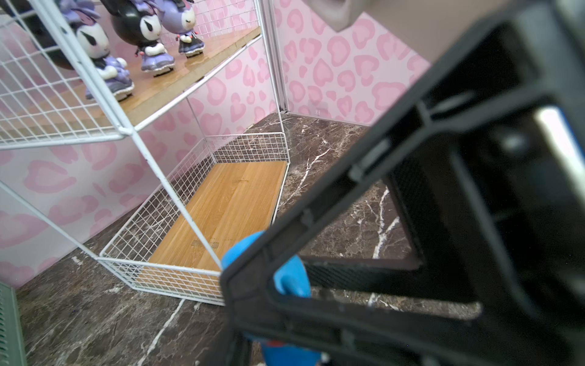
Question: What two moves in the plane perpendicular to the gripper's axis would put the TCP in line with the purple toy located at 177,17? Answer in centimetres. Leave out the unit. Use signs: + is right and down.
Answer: [-10.6, -13.2]

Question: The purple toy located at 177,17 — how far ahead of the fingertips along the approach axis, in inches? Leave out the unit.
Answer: 7.2

